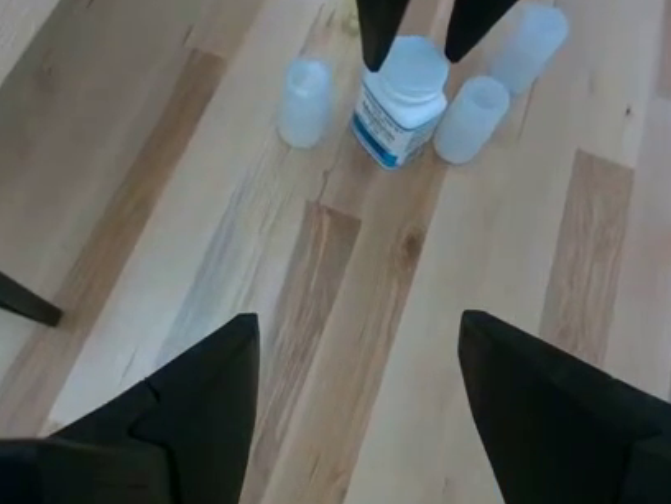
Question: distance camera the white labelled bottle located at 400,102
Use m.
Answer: The camera is 0.317 metres from the white labelled bottle located at 400,102.

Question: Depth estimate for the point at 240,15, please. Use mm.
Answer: The depth is 405 millimetres.

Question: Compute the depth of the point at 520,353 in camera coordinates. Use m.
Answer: Somewhere near 0.085 metres.

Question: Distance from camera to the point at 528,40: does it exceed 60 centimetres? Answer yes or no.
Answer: no

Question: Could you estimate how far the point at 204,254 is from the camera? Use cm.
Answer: 33.9 centimetres.

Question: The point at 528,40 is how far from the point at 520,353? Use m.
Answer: Roughly 0.335 metres.

